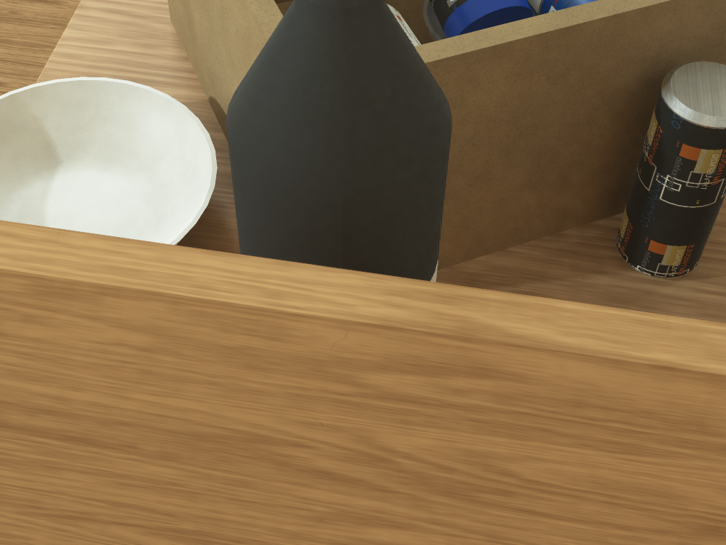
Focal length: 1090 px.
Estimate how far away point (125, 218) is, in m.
0.696
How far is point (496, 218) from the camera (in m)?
0.662
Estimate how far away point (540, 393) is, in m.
0.353
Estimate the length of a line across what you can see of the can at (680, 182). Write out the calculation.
Actual size ~ 13.7 cm
Endpoints: (653, 276), (716, 62)
Size in the image = sqrt((716 - 653)**2 + (276 - 62)**2) = 223 px
